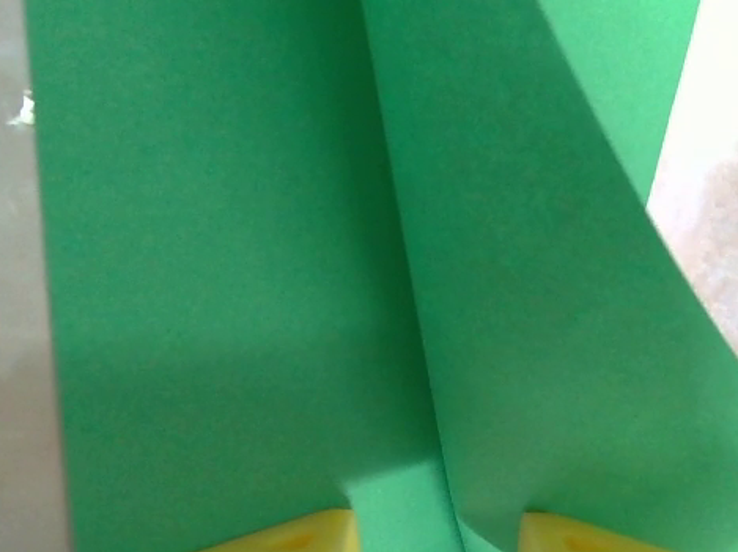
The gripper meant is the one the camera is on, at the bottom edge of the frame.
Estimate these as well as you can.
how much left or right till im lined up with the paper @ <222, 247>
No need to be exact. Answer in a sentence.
Lining my fingers up with the paper @ <222, 247> takes a sideways move of 22 mm to the left.
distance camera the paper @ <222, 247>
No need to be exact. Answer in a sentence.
The camera sees the paper @ <222, 247> at a depth of 64 mm.
